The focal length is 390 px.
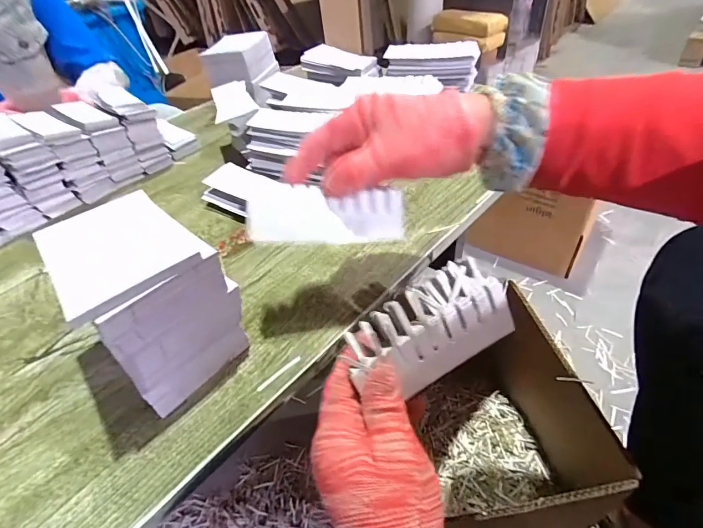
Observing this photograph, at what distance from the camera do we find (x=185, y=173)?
55.5 cm

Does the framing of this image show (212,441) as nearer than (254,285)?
Yes

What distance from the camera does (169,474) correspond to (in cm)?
25.0

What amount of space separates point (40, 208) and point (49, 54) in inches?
21.71

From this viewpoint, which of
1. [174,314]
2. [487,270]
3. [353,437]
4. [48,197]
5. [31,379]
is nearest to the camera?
[353,437]

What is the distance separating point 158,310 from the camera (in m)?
0.246

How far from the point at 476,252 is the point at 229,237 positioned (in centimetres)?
77.9

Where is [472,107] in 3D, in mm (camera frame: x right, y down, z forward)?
(82, -107, 263)

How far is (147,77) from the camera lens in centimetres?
141.6

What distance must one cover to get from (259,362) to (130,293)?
0.113m

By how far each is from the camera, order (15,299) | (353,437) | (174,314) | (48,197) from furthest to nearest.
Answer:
(48,197) → (15,299) → (174,314) → (353,437)

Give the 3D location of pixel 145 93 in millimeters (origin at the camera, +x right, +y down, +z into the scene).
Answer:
(-762, -631, 1426)

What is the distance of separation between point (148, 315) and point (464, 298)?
7.92 inches

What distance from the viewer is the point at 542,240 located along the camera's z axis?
1128 millimetres

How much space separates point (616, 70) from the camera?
1940 millimetres

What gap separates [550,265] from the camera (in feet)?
3.740

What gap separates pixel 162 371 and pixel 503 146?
0.933 feet

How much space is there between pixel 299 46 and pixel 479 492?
2.525 m

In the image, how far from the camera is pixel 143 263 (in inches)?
9.87

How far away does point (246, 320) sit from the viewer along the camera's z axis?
13.33 inches

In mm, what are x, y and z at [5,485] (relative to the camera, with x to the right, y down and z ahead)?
(-229, 146, 255)
